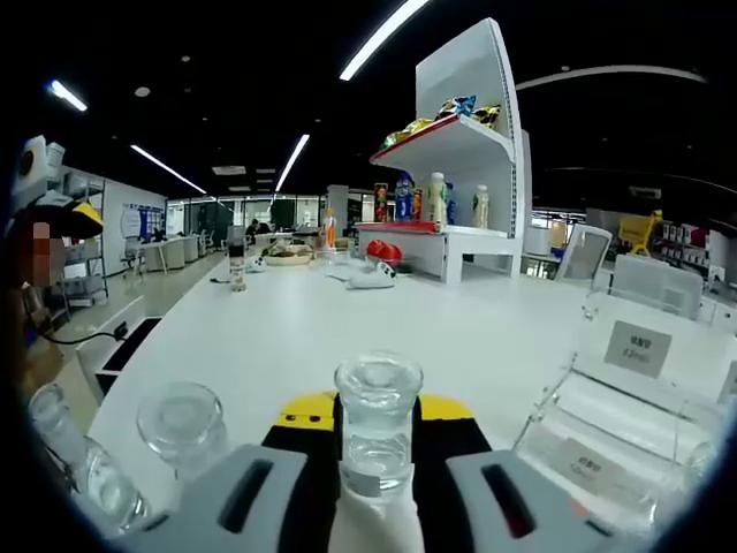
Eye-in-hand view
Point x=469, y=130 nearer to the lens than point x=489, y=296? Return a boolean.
False
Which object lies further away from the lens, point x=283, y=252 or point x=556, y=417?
point x=283, y=252
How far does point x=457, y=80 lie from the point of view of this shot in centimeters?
90.0
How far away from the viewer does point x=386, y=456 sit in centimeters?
9.3
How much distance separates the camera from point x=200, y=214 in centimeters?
555.0
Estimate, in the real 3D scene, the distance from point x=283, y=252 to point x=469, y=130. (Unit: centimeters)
82.0
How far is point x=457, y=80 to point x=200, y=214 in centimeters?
731.8
